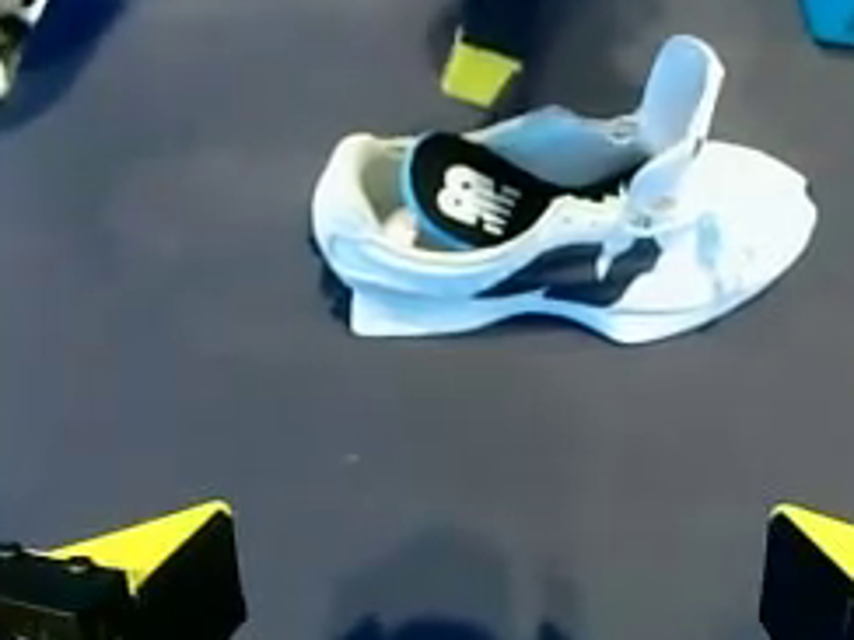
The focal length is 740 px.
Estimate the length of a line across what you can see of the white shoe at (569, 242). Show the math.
Physical span ~ 12.7 cm
Opposite edges: (530, 112), (596, 329)
Apparent span = sqrt((596 - 530)**2 + (329 - 112)**2) = 227 px
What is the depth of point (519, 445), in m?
0.399
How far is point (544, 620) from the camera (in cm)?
36.0
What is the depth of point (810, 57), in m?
0.535
